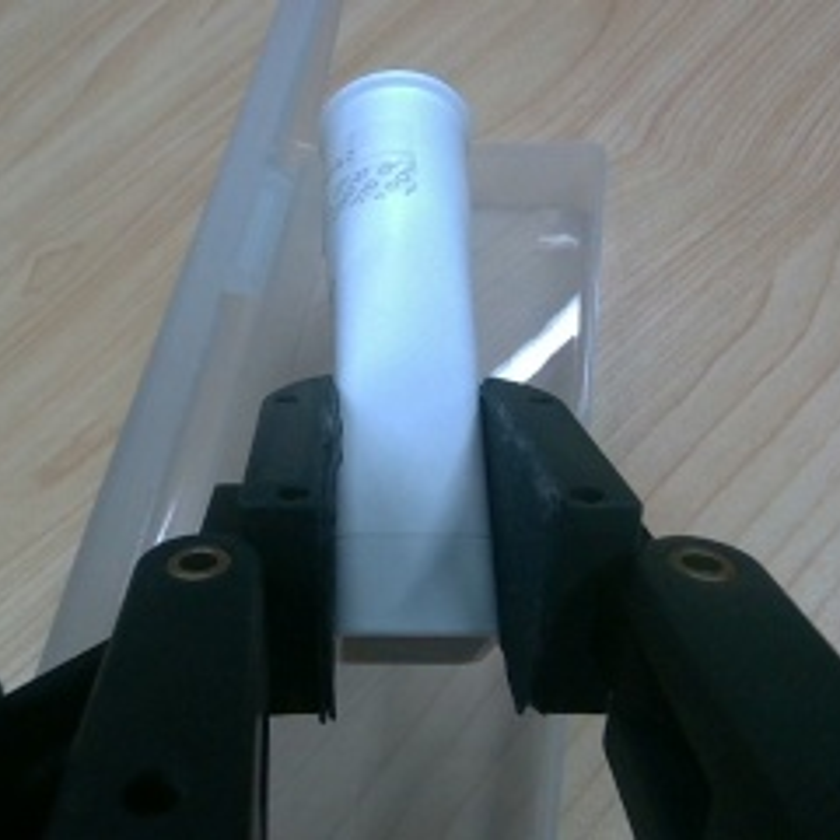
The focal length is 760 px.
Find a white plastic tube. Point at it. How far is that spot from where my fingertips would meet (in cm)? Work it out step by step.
Where the fingertips would meet: at (400, 471), depth ≈ 11.4 cm
White plastic tube: at (414, 589), depth ≈ 9.1 cm
Forward = object depth - fingertip depth = 9.1 - 11.4 = -2.3 cm
Right of the fingertips ≈ 0.0 cm
Down from the fingertips ≈ 1.3 cm
Total distance = sqrt(forward^2 + right^2 + down^2) = sqrt((-2.3)^2 + 0.0^2 + 1.3^2) = 2.6 cm
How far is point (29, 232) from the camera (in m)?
0.227
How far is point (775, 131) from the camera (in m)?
0.190
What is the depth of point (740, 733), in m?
0.053
